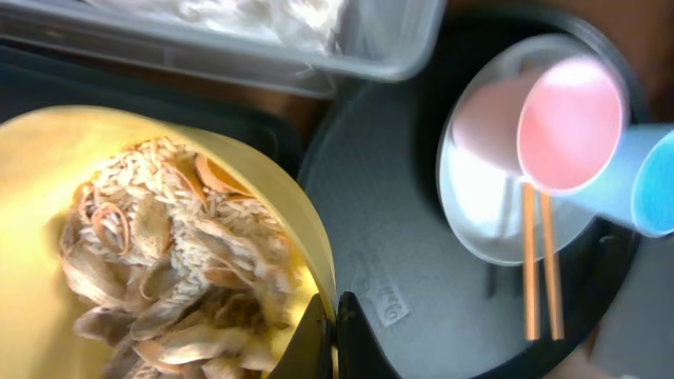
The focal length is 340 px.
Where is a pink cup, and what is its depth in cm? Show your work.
Position in the image: (539, 121)
Opposite edges: (488, 84), (615, 147)
Span in the image = √((615 - 488)² + (147 - 84)²) = 142 px
True span ≈ 8.6 cm
Depth = focal length × true span / span in the image = 340 × 8.6 / 142 = 20.6 cm
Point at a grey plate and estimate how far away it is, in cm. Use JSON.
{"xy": [480, 194], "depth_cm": 29.6}
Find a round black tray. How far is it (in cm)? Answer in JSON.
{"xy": [440, 299], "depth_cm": 31.4}
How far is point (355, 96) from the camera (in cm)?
24.8
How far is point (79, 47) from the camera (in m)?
0.197
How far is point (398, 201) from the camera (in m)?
0.280
